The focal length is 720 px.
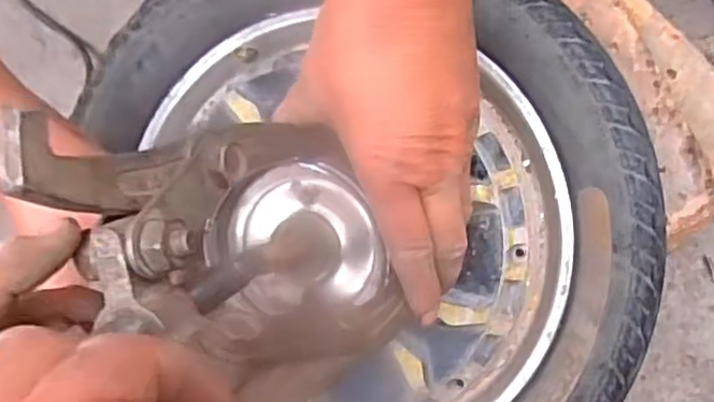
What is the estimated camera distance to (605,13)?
413 mm

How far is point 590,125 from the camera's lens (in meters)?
0.362

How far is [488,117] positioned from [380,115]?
0.439 ft

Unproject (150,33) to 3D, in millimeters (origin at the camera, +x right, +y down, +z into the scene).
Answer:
(-111, -95, 453)

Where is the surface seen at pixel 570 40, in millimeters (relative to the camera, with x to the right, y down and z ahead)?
(114, -86, 369)

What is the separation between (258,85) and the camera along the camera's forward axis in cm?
42.2

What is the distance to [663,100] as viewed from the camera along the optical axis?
40.6 centimetres

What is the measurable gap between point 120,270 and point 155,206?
2.4 centimetres

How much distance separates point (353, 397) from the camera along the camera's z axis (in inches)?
15.91

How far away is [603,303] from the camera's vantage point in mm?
364

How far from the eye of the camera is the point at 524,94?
0.384 m

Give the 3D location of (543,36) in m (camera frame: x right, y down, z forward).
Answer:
(0.100, -0.087, 0.371)

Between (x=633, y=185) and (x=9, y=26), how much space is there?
1.841 feet

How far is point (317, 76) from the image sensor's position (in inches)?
12.35

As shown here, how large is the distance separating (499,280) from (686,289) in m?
0.209

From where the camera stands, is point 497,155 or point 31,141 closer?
point 31,141

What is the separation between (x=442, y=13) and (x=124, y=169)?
125mm

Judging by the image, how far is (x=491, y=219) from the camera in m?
0.371
